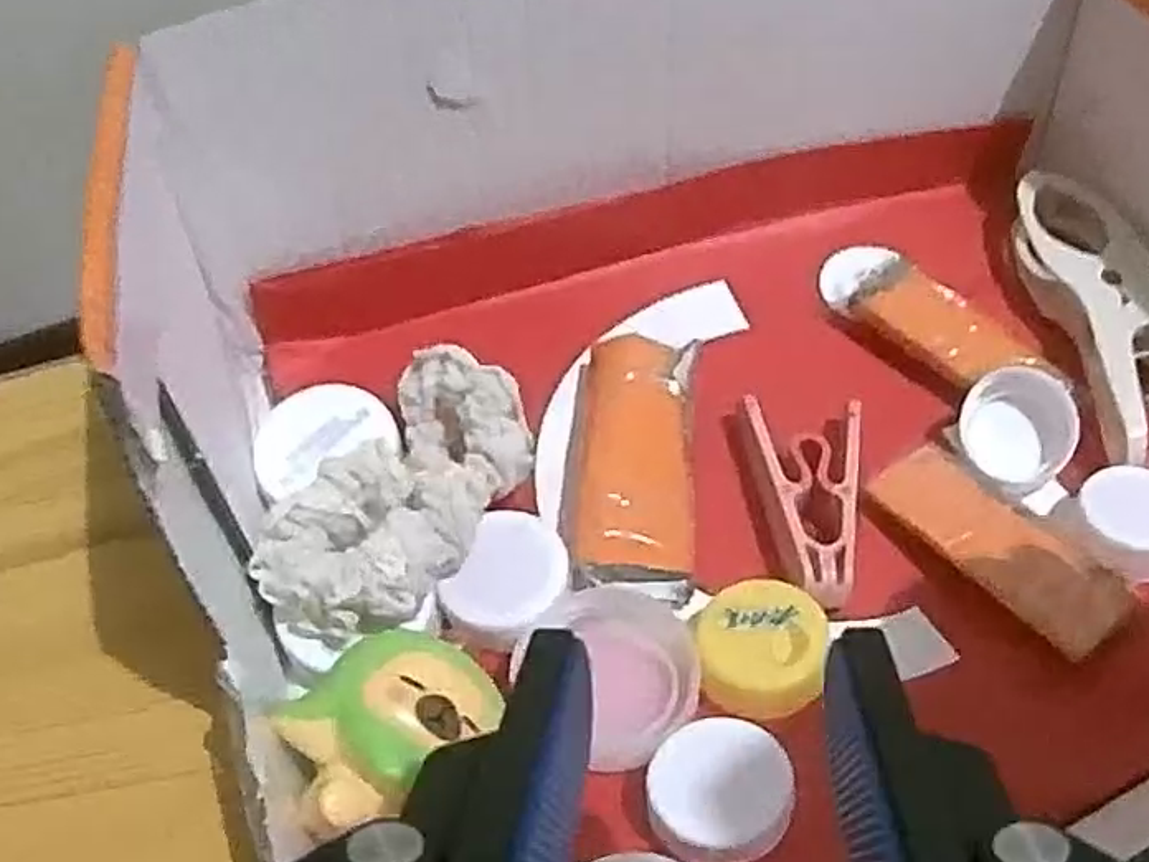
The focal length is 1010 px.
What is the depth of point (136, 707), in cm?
20.1
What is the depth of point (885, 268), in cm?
27.8
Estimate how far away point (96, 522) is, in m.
0.232
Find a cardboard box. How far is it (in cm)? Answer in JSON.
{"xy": [377, 108], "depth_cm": 22.6}
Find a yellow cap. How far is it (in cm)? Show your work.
Pixel: (763, 638)
Edges: (752, 580), (776, 718)
Size in pixels = √((776 - 752)² + (718 - 580)²) = 140 px
True size ≈ 3.0 cm
Distance = focal length · true size / size in pixels = 1010 · 3.0 / 140 = 21.6 cm
